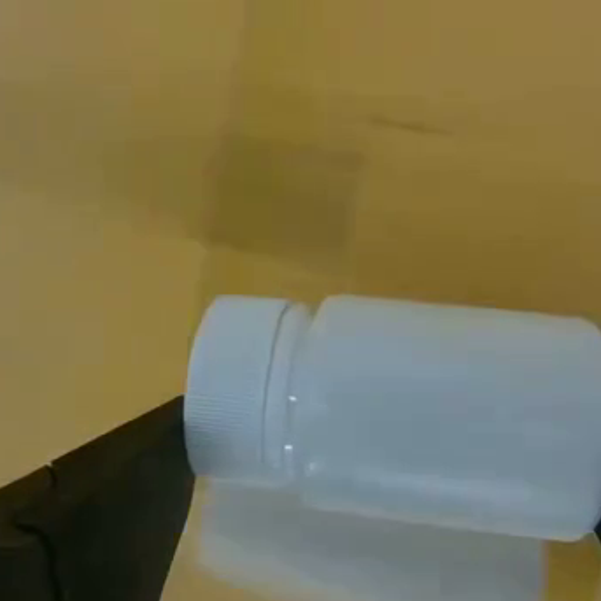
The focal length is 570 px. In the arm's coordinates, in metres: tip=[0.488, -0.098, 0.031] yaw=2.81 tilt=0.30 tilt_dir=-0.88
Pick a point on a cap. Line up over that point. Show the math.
Cap: pixel (226, 407)
Where the gripper would land: (385, 415)
Gap right in the picture ≈ -0.022 m
Gap up in the picture ≈ 0.008 m
Picture right, in the arm's axes = (cos(yaw), sin(yaw)) = (cos(2.81), sin(2.81)) = (-0.946, 0.326)
Picture up, in the arm's axes = (-sin(yaw), cos(yaw)) = (-0.326, -0.946)
Move = gap right × picture right + gap up × picture up = -0.022 × (-0.946, 0.326) + 0.008 × (-0.326, -0.946) = (0.018, -0.015) m
Target = tip + move = (0.488, -0.098) + (0.018, -0.015) = (0.506, -0.113) m
Distance to move = √(0.018² + (-0.015)²) = 0.023 m
Lined up before moving (within 0.02 m)? 0.023 ≥ 0.02, so no
